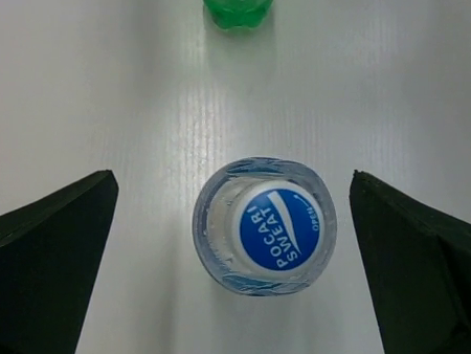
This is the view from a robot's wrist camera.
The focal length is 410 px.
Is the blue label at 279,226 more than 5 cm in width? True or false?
False

